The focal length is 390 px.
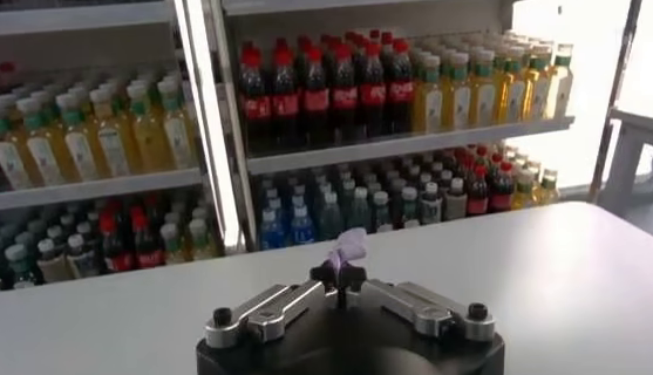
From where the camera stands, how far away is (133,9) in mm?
788

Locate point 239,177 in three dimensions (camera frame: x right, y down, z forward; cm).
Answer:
(-20.0, -2.3, 89.8)

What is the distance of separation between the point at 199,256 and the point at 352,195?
42.3 centimetres

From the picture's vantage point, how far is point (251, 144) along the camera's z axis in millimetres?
940

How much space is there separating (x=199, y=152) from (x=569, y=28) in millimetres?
1043

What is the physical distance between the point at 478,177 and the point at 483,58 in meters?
0.309

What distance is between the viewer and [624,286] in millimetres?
347

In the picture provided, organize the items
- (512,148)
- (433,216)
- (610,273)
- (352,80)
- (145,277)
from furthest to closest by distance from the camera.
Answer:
(512,148)
(433,216)
(352,80)
(145,277)
(610,273)

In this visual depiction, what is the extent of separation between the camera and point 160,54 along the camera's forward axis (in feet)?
3.726

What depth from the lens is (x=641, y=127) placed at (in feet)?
2.731

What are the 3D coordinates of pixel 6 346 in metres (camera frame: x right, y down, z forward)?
(-0.276, 0.137, 0.333)

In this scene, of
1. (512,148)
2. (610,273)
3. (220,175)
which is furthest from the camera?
(512,148)

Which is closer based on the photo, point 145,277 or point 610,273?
point 610,273

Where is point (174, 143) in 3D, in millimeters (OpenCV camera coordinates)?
(-350, -101, 891)

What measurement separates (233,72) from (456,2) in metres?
0.805

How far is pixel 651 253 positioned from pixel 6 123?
3.701 ft

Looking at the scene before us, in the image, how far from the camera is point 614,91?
0.932m

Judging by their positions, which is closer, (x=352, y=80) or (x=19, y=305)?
(x=19, y=305)

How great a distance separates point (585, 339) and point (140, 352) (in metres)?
0.355

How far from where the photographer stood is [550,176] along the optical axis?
1090mm

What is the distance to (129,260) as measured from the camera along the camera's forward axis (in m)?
0.959

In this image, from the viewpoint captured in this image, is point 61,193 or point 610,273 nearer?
point 610,273

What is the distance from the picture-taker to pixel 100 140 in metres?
0.868
